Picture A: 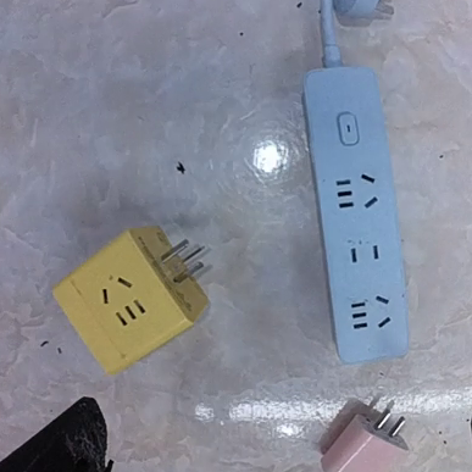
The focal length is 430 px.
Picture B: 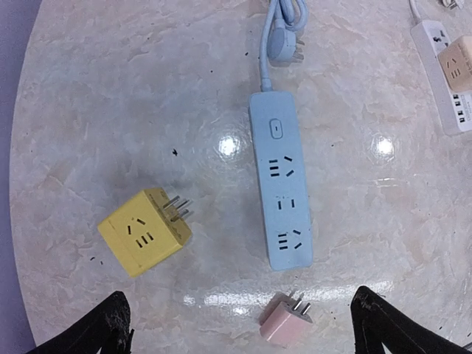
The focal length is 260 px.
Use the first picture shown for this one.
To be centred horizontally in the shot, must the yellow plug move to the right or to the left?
right
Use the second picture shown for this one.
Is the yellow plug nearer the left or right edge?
left
